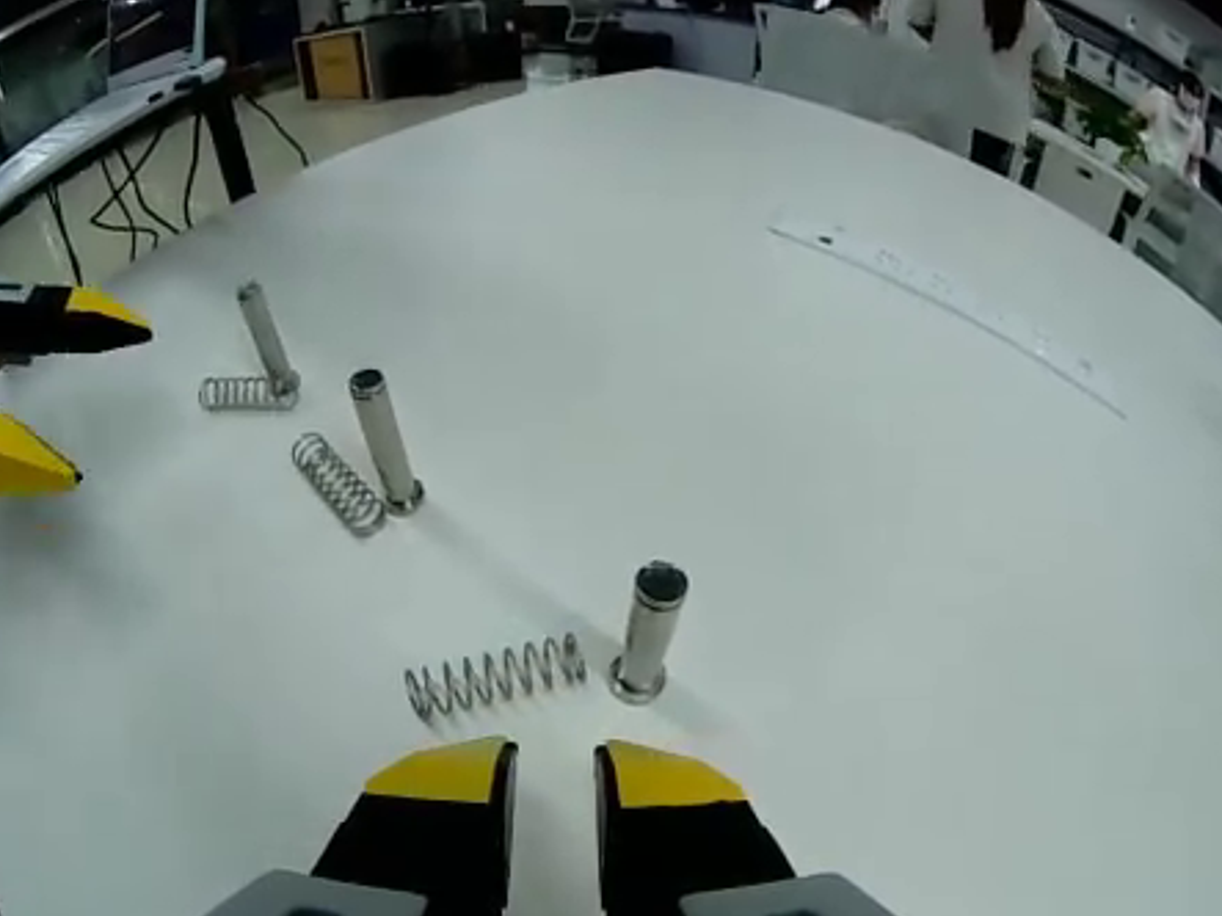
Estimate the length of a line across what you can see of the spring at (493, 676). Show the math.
Real size ≈ 5.4 cm
Opposite edges: (410, 695), (582, 656)
Size in the image = √((582 - 410)² + (695 - 656)²) = 176 px
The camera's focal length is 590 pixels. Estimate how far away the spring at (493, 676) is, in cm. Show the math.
Distance = focal length × real size / size in the image = 590 × 5.4 / 176 = 18.1 cm
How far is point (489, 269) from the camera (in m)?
0.329
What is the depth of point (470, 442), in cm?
23.5
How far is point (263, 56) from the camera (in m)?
4.118
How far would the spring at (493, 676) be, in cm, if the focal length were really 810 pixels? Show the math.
Distance = focal length × real size / size in the image = 810 × 5.4 / 176 = 24.9 cm
